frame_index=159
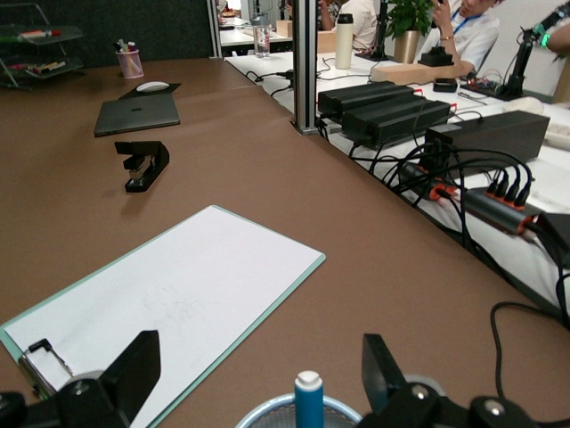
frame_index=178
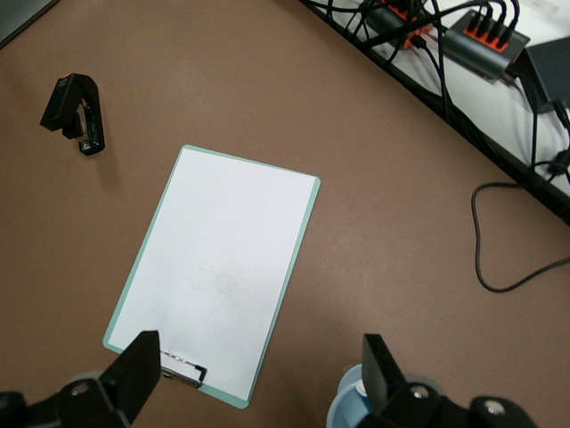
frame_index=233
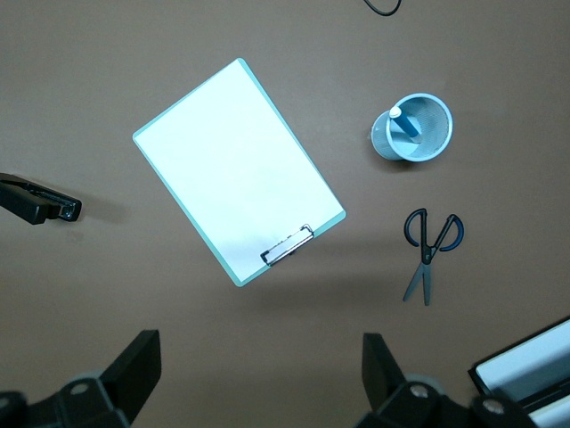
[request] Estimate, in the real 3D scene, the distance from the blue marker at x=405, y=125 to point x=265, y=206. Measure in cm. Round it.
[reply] 25
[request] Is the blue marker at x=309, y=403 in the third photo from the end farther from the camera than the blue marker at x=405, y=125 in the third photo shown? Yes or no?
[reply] no
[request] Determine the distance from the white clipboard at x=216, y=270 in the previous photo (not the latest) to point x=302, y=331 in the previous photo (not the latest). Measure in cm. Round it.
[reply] 14
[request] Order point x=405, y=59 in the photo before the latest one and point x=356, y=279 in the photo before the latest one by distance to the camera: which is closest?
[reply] point x=356, y=279 in the photo before the latest one
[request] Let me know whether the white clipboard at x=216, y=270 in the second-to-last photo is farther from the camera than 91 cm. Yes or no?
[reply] no
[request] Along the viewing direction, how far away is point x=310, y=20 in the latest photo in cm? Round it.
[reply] 54
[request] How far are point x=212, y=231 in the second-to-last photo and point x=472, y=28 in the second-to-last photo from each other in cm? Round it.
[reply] 44
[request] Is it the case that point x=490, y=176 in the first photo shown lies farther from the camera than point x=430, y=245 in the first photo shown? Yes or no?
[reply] yes
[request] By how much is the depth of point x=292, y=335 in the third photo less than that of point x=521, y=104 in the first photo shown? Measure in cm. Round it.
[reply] 30
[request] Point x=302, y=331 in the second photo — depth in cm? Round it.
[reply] 43
